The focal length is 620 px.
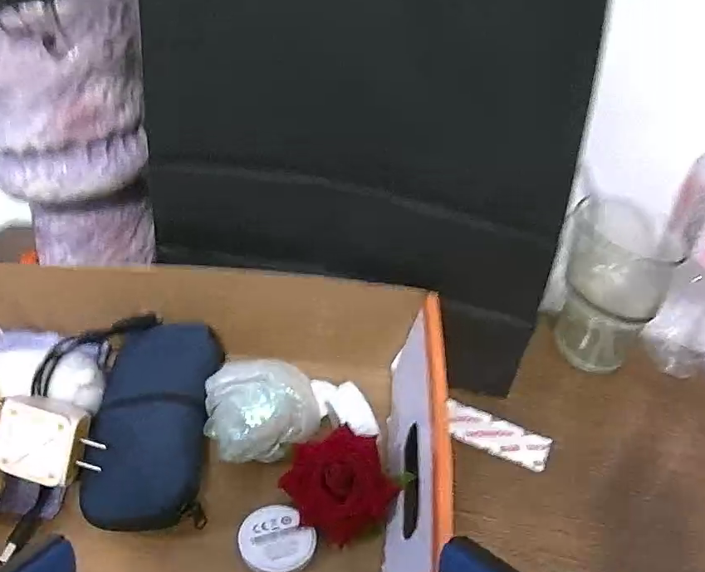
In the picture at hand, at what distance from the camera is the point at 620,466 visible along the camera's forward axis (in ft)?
1.183

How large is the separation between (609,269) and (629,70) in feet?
0.444

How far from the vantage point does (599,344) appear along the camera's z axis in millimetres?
418

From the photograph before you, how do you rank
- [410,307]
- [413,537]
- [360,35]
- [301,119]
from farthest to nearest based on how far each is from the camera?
[410,307]
[301,119]
[360,35]
[413,537]

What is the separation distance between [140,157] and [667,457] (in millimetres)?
410

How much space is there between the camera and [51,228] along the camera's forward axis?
42.1 cm

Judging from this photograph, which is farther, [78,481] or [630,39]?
[630,39]

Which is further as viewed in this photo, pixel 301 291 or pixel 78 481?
pixel 301 291

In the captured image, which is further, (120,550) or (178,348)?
(178,348)

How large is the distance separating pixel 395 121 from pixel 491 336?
0.143m

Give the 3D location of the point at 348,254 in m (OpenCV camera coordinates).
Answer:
(-0.002, -0.019, 0.377)

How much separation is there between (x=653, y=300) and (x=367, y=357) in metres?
0.200

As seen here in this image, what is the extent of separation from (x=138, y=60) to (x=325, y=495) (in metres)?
0.306

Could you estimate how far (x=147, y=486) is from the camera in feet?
0.929

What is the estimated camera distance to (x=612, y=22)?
1.160ft

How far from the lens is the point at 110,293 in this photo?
377mm

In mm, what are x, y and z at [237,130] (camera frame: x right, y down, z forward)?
(-63, -91, 347)

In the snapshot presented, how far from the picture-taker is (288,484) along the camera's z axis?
0.303 metres

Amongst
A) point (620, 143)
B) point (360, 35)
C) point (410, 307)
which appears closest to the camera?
point (360, 35)

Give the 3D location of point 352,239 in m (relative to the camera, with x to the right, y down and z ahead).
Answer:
(0.000, -0.028, 0.370)

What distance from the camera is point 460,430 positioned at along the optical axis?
14.69 inches

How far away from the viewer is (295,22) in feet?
1.000

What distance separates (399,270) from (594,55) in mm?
173
